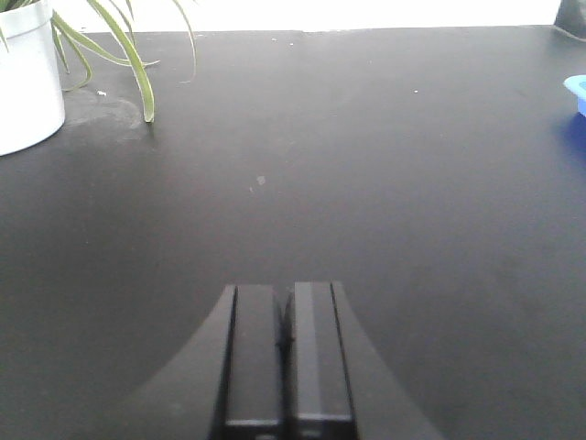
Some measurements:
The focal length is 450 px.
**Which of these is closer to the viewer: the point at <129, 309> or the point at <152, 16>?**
the point at <129, 309>

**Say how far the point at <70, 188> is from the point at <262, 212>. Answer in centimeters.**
approx. 17.5 cm

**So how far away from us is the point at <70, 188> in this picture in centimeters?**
approx. 40.1 cm

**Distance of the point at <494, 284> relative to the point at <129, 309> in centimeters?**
approx. 23.9 cm

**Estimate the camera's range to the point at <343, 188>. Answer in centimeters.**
approx. 39.6 cm

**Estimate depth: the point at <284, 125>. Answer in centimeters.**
approx. 49.5 cm

